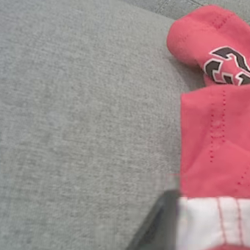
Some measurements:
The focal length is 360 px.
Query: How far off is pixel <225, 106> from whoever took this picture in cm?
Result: About 15.0 cm.
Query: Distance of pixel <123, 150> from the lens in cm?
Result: Approximately 14.9 cm.
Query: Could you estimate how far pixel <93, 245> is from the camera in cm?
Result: It's 11.6 cm away.
